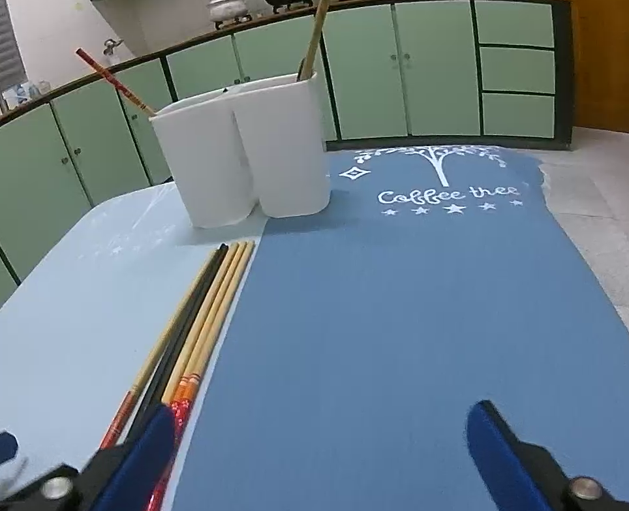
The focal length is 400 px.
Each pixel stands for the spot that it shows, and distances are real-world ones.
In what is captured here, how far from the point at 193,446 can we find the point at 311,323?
10.3cm

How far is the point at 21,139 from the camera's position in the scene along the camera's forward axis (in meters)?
1.24

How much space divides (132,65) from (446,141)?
5.528 ft

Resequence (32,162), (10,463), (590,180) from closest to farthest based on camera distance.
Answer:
1. (10,463)
2. (32,162)
3. (590,180)

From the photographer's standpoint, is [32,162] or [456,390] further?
[32,162]

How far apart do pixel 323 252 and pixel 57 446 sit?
0.777 ft

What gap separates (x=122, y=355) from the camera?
9.90 inches

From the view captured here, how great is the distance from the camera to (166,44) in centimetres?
249.7

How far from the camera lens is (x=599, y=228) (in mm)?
1119

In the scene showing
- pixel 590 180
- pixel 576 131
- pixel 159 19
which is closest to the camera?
pixel 590 180

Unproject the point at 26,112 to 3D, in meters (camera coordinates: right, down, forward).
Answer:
(-1.156, -0.616, 1.235)

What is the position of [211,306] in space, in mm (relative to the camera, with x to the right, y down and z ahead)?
(-72, 35, 274)

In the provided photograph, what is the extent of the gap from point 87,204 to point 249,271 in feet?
5.32

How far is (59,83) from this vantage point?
187.9cm

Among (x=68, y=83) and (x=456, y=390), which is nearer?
(x=456, y=390)

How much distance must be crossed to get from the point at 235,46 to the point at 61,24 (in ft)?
3.90

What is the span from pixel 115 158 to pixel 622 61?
2899 mm

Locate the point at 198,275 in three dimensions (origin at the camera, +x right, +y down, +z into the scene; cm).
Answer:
(-9.4, 1.5, 31.4)

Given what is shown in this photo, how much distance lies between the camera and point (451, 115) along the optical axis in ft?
5.91

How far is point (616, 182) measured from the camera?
1.37 meters

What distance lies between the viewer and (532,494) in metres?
0.06

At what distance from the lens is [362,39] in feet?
5.62

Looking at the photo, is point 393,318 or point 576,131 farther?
point 576,131
